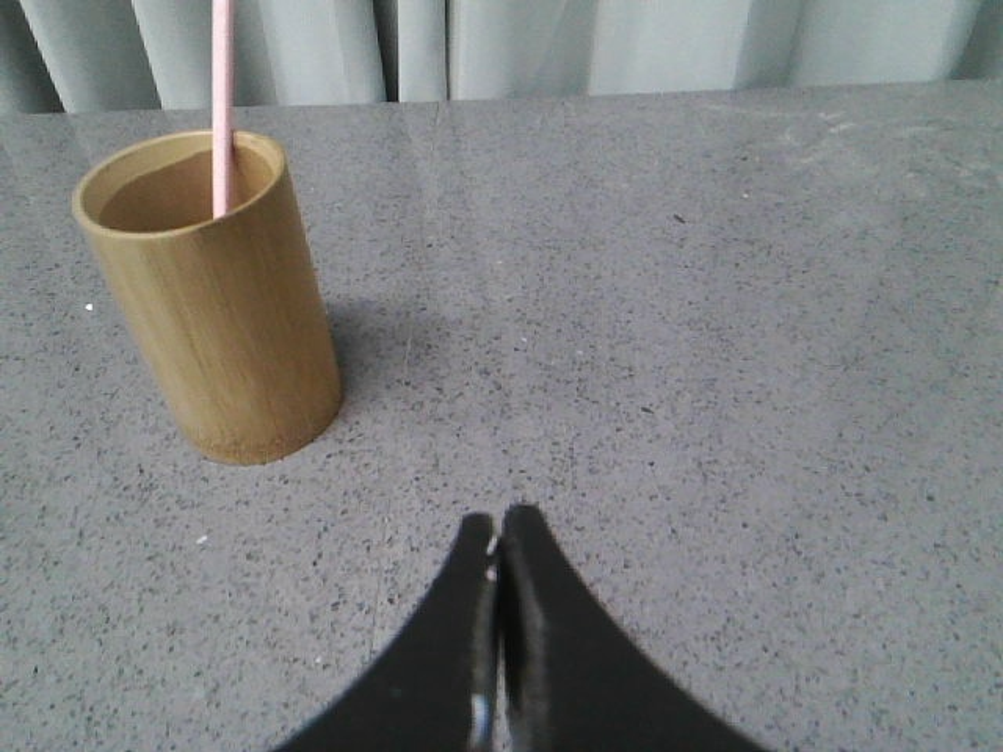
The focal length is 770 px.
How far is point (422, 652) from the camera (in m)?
0.076
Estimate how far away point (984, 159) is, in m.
0.539
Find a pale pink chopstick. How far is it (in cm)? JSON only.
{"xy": [224, 55], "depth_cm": 31.8}
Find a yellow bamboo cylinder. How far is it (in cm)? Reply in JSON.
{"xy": [217, 296], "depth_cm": 29.1}
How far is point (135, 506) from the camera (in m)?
0.344
